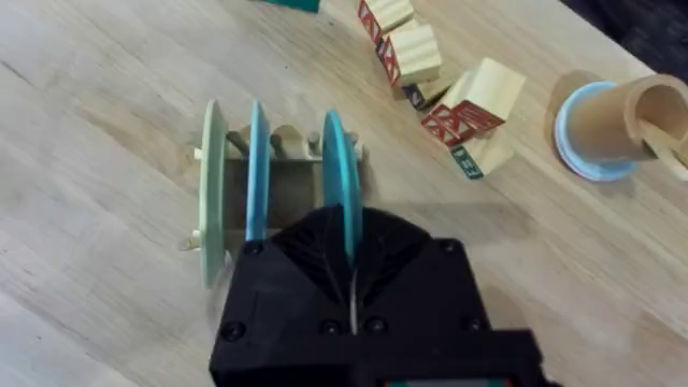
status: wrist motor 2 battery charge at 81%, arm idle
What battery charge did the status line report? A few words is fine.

81% charge

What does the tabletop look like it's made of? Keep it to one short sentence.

It looks like light-coloured wood.

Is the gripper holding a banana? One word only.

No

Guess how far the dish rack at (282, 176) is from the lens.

The camera is 12.2 in from the dish rack at (282, 176).

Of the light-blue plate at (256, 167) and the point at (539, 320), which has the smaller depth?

That's the light-blue plate at (256, 167).

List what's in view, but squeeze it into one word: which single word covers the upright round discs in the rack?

Plates

